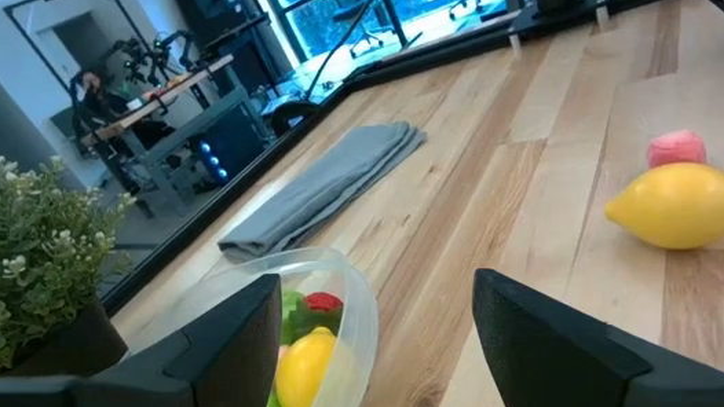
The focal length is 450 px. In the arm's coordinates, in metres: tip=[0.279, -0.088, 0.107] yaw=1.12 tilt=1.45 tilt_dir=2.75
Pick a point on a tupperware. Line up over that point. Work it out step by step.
Tupperware: at (350, 341)
Going straight down, the gripper lands: below the image
Offset right in the image ≈ -0.041 m
Offset up in the image ≈ 0.081 m
Image right, in the arm's axes = (cos(yaw), sin(yaw)) = (cos(1.12), sin(1.12)) = (0.436, 0.900)
Image up, in the arm's axes = (-sin(yaw), cos(yaw)) = (-0.900, 0.436)
Move = offset right × image right + offset up × image up = -0.041 × (0.436, 0.900) + 0.081 × (-0.900, 0.436) = (-0.091, -0.002) m
New position = tip + move = (0.279, -0.088) + (-0.091, -0.002) = (0.188, -0.090) m
Distance to move = √((-0.091)² + (-0.002)²) = 0.091 m
Lined up to begin with (within 0.02 m)? 0.091 ≥ 0.02, so no
